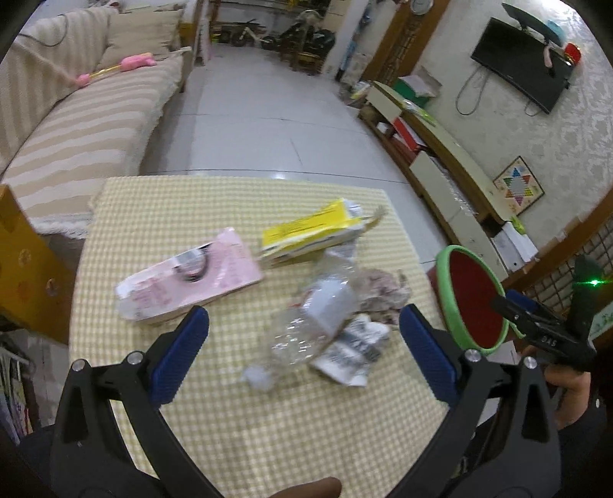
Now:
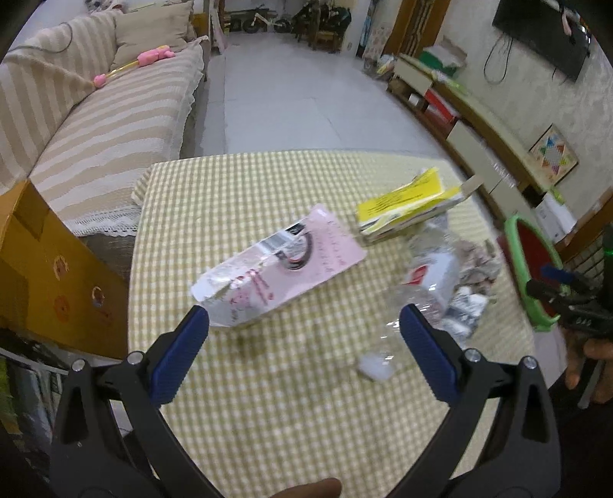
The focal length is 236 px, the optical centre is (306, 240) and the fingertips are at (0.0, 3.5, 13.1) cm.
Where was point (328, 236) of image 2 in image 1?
[227, 256]
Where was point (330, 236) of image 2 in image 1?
[229, 257]
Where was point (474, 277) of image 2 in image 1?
[376, 305]
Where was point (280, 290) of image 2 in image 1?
[176, 297]
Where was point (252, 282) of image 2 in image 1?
[151, 288]
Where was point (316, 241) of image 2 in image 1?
[214, 260]
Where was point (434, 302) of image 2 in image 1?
[315, 325]
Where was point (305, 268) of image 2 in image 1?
[200, 282]
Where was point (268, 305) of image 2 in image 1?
[165, 308]
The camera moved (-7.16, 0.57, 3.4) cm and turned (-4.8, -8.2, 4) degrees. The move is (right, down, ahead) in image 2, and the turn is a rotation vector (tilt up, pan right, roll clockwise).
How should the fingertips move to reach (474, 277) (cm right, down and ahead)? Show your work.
In image 1: (376, 305)
Lens distortion: too large to triangulate
Depth by eye ≈ 21.5 cm
Right of the camera ≈ 19.0 cm
Down from the camera ≈ 4.2 cm
From the fingertips = (right, down, depth) − fingertips = (19.0, 4.2, 21.5) − (0.0, 3.5, 13.1) = (19.0, 0.7, 8.4) cm
Would closing now pinch that exact spot? no
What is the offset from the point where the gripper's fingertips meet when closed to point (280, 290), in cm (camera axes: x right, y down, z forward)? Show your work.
In image 1: (176, 297)
Lens distortion: too large to triangulate
Depth by eye ≈ 18.1 cm
Right of the camera = (x − centre x) × depth / focal length = (280 − 306) × 18.1 / 236 = -2.0 cm
Down from the camera = (y − centre y) × depth / focal length = (290 − 240) × 18.1 / 236 = 3.8 cm
From the fingertips = (right, down, depth) − fingertips = (-2.0, 3.8, 18.1) − (0.0, 3.5, 13.1) = (-2.0, 0.3, 5.0) cm
Would closing now pinch that exact spot? no
